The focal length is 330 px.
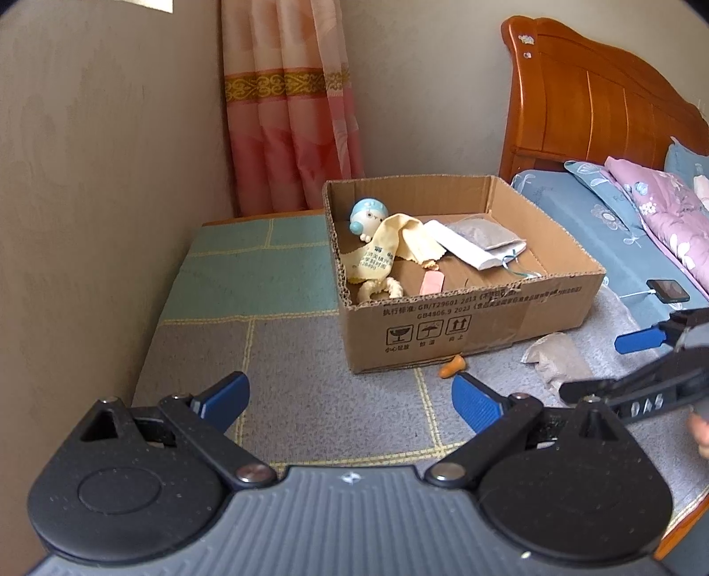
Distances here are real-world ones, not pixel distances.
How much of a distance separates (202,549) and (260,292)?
1.061 feet

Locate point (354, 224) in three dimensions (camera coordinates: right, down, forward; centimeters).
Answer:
(0.5, -8.4, 37.5)

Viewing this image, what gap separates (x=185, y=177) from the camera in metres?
0.443

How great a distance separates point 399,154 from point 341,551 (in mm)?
1251

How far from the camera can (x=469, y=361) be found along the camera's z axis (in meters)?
0.276

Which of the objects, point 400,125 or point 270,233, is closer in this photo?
point 270,233

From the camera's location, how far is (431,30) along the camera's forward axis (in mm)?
841

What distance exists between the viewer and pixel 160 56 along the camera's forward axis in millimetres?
302

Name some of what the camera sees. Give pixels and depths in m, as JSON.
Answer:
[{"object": "yellow cloth", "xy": [390, 247], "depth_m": 0.335}, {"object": "cardboard box", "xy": [465, 319], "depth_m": 0.244}, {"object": "blue doll", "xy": [364, 216], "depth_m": 0.371}, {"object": "curtain", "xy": [288, 110], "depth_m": 0.652}, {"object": "grey bag", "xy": [482, 236], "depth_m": 0.357}]

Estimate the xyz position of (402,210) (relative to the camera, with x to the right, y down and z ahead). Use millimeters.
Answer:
(72, -121, 446)

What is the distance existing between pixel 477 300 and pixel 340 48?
2.501ft

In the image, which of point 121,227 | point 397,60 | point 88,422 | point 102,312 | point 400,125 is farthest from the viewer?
point 400,125

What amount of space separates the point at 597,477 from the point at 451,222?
1.413 ft

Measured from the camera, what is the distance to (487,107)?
1.038 meters

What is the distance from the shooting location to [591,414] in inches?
2.88

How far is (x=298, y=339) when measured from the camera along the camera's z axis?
30.0cm

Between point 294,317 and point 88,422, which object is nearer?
point 88,422

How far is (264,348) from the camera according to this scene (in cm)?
29.1
